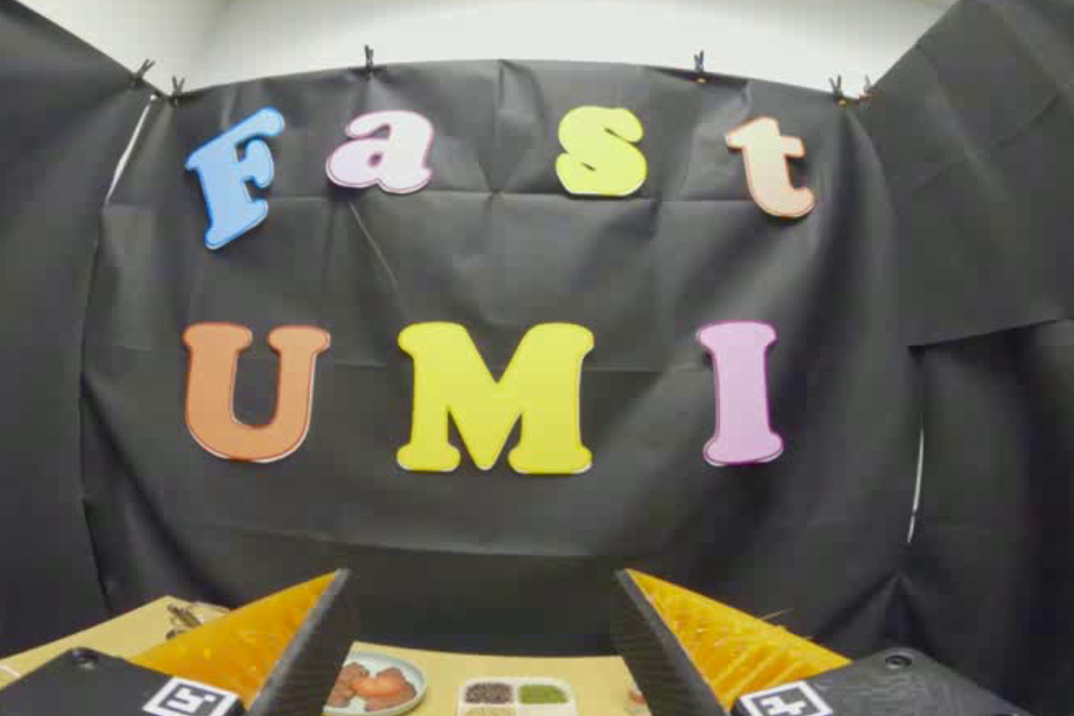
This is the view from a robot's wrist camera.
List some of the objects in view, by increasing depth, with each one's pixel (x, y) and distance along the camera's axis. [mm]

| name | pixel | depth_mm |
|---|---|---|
| pink letter | [743, 433] | 902 |
| yellow letter | [540, 387] | 946 |
| orange letter | [215, 349] | 946 |
| orange letter | [764, 149] | 991 |
| yellow letter | [600, 158] | 1014 |
| blue letter | [222, 169] | 1018 |
| pink letter | [391, 149] | 1025 |

